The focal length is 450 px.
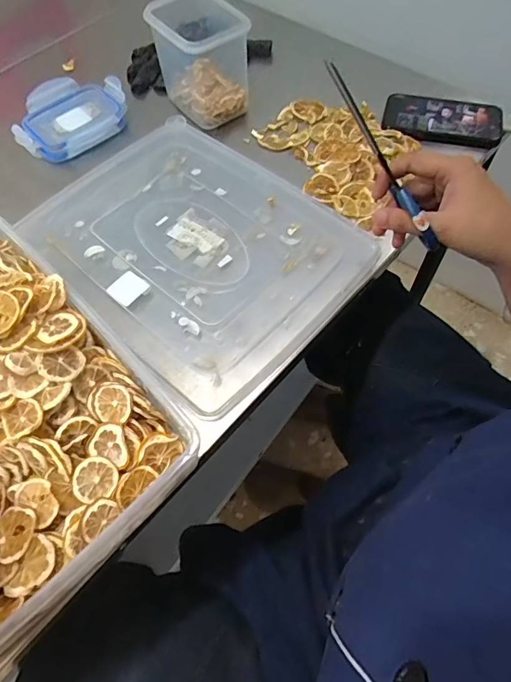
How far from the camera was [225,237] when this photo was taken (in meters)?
0.511

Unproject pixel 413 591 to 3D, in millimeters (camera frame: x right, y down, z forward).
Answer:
(91, 144, 257)

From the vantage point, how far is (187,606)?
18.08 inches

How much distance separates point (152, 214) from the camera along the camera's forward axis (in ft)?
1.766

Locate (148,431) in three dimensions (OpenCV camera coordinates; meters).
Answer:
(-0.094, 0.080, 0.393)

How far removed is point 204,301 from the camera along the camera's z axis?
475mm

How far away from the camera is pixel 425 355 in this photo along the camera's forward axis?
0.580 metres

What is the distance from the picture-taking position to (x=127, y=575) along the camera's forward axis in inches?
18.77

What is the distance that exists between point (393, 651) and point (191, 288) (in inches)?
14.01

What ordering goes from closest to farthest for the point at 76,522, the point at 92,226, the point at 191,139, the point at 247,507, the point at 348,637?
1. the point at 348,637
2. the point at 76,522
3. the point at 92,226
4. the point at 191,139
5. the point at 247,507

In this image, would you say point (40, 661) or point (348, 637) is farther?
point (40, 661)

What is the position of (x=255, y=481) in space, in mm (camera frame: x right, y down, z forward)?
(1, 333, 1059)

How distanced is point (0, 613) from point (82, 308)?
247 mm

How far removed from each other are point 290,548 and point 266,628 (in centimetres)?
10.2

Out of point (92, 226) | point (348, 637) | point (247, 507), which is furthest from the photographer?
point (247, 507)

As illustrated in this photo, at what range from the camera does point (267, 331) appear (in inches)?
18.03

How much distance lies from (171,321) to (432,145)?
1.341ft

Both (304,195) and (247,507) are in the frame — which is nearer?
(304,195)

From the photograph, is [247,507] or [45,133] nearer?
[45,133]

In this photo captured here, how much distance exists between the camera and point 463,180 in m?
0.367

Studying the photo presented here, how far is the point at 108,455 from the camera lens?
1.237 feet

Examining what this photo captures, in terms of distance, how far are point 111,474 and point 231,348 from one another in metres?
0.161

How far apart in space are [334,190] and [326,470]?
790 millimetres
